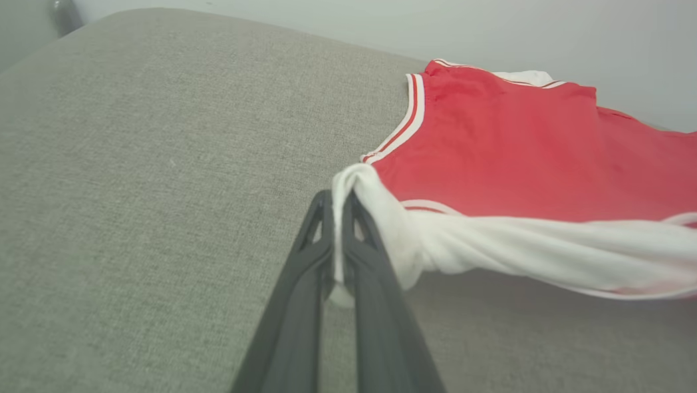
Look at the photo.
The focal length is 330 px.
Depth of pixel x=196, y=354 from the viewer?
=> Approximately 14.8 centimeters.
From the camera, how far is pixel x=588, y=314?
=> Approximately 18.9 centimeters.
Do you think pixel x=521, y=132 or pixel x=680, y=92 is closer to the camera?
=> Pixel x=521, y=132.
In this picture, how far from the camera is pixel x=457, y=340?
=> Approximately 17.0 centimeters.
